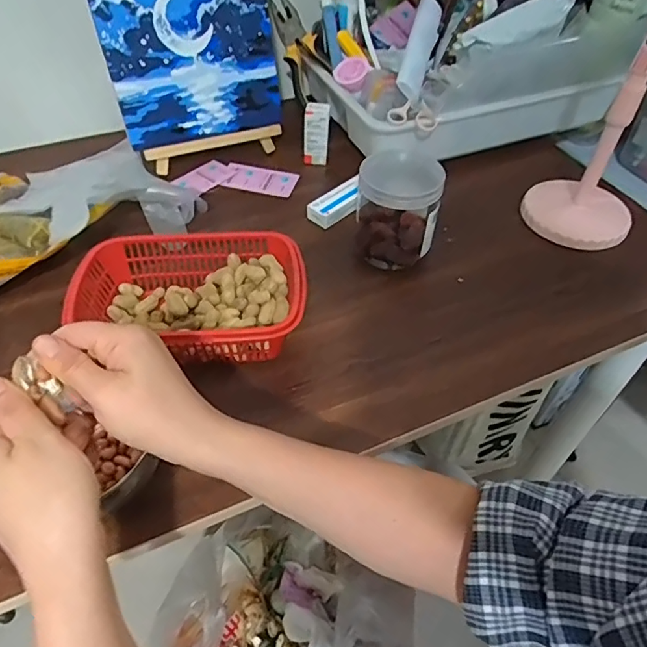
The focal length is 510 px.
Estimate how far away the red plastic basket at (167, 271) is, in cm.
47.6
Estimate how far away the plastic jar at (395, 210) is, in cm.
53.8
